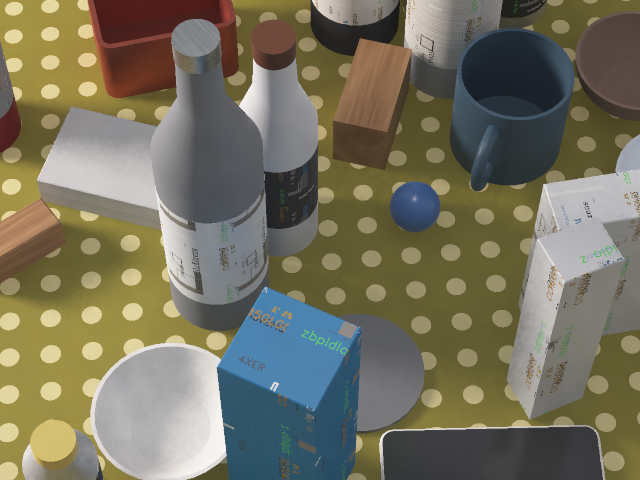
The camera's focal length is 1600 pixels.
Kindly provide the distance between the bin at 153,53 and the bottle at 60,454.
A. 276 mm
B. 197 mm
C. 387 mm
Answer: C. 387 mm
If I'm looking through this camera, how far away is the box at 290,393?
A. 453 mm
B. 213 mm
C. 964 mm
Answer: C. 964 mm
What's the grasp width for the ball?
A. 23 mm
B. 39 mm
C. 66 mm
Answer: B. 39 mm
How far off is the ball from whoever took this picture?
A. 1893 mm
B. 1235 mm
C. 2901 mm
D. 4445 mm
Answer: B. 1235 mm
